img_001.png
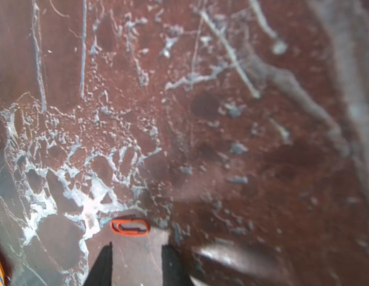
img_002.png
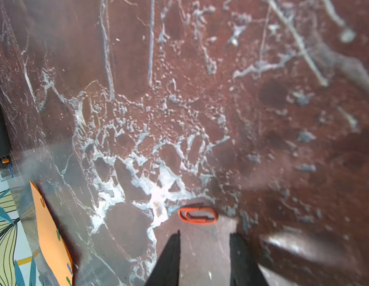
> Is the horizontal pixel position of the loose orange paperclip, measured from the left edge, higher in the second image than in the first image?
Yes.
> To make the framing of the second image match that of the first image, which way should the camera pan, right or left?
Right.
